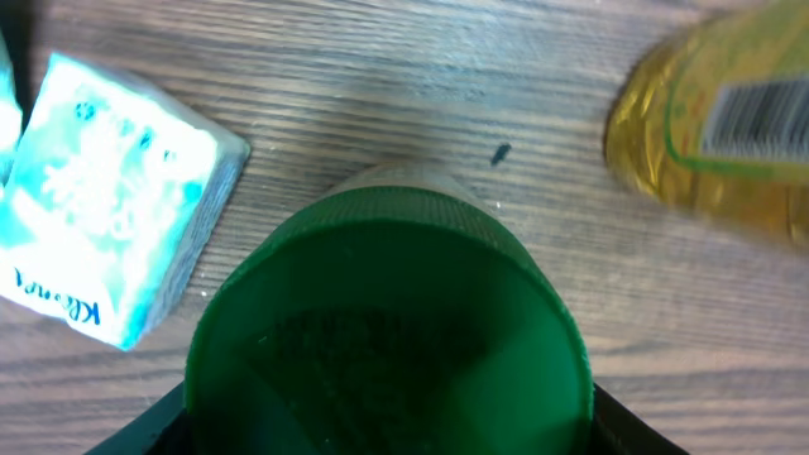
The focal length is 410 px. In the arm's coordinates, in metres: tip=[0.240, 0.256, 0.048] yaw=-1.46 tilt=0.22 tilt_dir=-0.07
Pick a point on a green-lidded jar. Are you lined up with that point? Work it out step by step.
Green-lidded jar: pixel (388, 345)
Spot straight below the gripper: (395, 288)
Offset right in the picture ≈ -0.002 m
Offset up in the picture ≈ 0.024 m, after correcting for the viewing angle (in raw pixels, the point is below the landing spot)
Picture right, in the arm's axes = (cos(yaw), sin(yaw)) = (cos(-1.46), sin(-1.46)) = (0.111, -0.994)
Picture up, in the arm's axes = (-sin(yaw), cos(yaw)) = (0.994, 0.111)
Move = offset right × picture right + offset up × picture up = -0.002 × (0.111, -0.994) + 0.024 × (0.994, 0.111) = (0.024, 0.005) m
New position = tip + move = (0.240, 0.256) + (0.024, 0.005) = (0.264, 0.261) m
Length of the move = √(0.024² + 0.005²) = 0.025 m
Lined up (within 0.02 m)? 0.025 ≥ 0.02, so no
